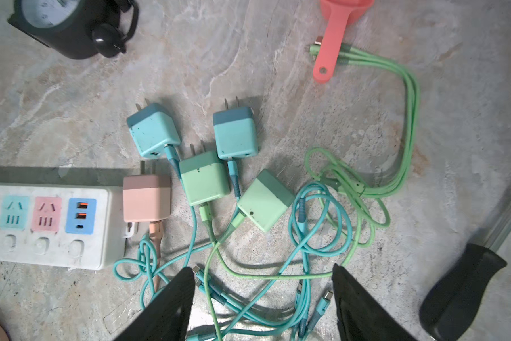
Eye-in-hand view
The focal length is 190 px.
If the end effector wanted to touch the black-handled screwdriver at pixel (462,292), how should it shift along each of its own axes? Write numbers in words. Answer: right by seventeen centimetres / down by seven centimetres / forward by four centimetres
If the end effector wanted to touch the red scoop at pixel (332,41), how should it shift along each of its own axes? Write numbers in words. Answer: right by seven centimetres / up by eleven centimetres / forward by sixteen centimetres
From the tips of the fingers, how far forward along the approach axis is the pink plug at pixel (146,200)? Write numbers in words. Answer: ten centimetres
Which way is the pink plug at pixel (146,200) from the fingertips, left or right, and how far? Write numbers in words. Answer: left by twelve centimetres
